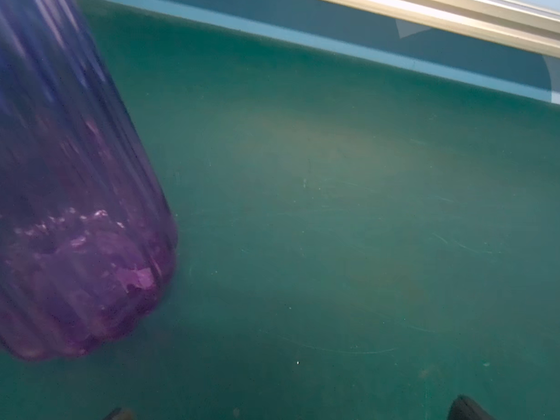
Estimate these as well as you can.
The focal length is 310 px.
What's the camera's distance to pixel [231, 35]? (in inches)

14.4

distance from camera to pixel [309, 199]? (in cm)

24.2

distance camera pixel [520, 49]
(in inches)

14.3

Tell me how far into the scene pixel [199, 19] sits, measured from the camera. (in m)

0.371

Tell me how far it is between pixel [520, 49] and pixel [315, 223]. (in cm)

33.6

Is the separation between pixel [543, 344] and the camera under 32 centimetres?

Yes.

